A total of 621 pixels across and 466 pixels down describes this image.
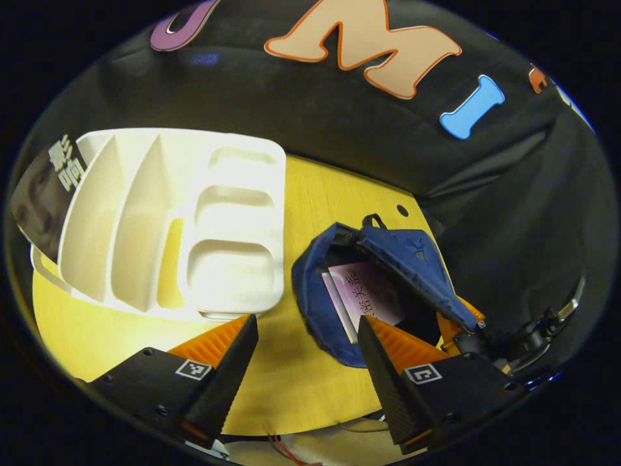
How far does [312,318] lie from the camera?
31.2 centimetres

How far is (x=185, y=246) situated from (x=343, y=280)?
0.282 m

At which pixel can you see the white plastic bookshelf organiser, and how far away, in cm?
[170, 220], 32.1 cm

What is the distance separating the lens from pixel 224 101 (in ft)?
1.089

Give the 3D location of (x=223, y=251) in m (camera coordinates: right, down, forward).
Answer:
(-0.085, 0.020, 0.190)

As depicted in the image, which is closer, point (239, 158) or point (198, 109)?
point (239, 158)

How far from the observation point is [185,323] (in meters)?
0.241

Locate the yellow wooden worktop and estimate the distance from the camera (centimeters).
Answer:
(286,382), 25.2 centimeters

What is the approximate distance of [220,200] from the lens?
214mm

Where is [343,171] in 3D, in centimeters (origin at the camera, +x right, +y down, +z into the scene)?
(10.0, -21.1, 60.0)

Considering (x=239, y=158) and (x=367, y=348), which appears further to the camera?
(x=239, y=158)

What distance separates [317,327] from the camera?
30.7 centimetres

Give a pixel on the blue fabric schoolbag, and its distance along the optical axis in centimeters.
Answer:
[318, 298], 34.0 centimeters

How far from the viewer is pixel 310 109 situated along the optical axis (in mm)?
386

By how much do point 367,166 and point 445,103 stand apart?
316mm

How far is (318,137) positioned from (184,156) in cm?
33.7

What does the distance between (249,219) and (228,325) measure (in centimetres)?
13.1

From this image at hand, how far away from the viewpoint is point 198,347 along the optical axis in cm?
8.3

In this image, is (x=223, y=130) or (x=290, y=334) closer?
(x=290, y=334)

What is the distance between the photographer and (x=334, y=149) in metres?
0.507
